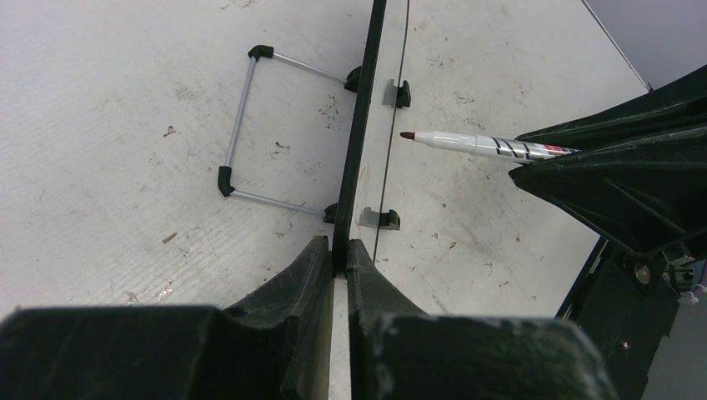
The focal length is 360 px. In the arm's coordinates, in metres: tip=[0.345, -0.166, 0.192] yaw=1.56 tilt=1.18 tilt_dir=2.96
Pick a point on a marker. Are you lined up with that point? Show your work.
Marker: pixel (484, 146)
Where the gripper would land if it went straight down: (267, 273)
Error right in the image ≈ 0.065 m
Error up in the image ≈ 0.048 m
Image right, in the arm's axes = (cos(yaw), sin(yaw)) = (cos(1.56), sin(1.56)) = (0.011, 1.000)
Image up, in the arm's axes = (-sin(yaw), cos(yaw)) = (-1.000, 0.011)
Move = error right * image right + error up * image up = 0.065 * (0.011, 1.000) + 0.048 * (-1.000, 0.011) = (-0.047, 0.066) m
New position = tip + move = (0.345, -0.166) + (-0.047, 0.066) = (0.298, -0.100) m
Length of the move = sqrt((-0.047)^2 + 0.066^2) = 0.081 m
Lined up (within 0.02 m)? 0.081 >= 0.02, so no
